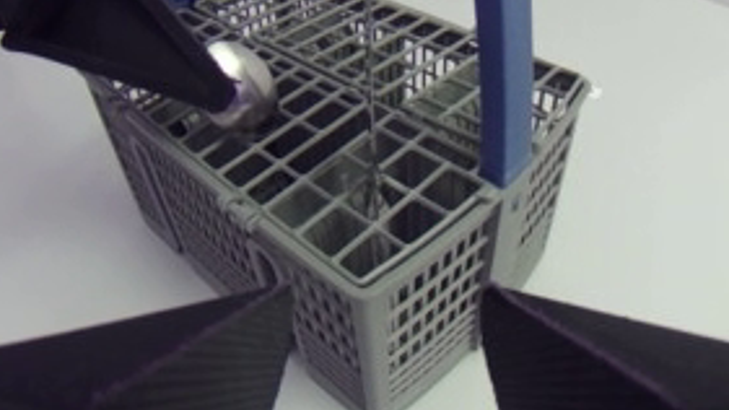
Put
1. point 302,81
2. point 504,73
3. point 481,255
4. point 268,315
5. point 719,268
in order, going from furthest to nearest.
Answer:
point 719,268 → point 302,81 → point 481,255 → point 504,73 → point 268,315

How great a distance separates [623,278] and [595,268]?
0.02m

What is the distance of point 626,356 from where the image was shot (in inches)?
2.60

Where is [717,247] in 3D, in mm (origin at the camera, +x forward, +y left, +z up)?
(318, -217, -31)

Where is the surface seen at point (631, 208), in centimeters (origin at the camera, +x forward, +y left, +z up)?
(34.7, -16.9, -0.5)

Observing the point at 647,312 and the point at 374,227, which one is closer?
the point at 374,227

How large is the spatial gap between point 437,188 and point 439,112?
0.04 m

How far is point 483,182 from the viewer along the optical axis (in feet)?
0.66

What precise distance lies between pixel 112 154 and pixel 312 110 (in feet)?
0.81

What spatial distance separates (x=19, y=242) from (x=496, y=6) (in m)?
0.35

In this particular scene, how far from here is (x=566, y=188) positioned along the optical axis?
364 millimetres

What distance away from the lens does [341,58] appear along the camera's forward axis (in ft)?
0.88

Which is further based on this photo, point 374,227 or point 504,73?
point 374,227

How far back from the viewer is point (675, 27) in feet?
1.65

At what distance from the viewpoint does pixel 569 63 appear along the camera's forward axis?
1.527ft

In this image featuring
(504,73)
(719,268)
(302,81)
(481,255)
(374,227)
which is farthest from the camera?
(719,268)

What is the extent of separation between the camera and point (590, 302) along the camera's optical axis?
0.993 feet

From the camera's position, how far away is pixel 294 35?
28.5 cm

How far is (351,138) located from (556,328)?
15.7 centimetres

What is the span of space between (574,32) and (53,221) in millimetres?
463

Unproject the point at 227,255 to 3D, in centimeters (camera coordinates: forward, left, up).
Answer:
(26.6, 6.3, -2.4)

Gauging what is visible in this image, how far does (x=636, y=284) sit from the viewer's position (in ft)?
1.01

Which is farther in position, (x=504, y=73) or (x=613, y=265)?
(x=613, y=265)
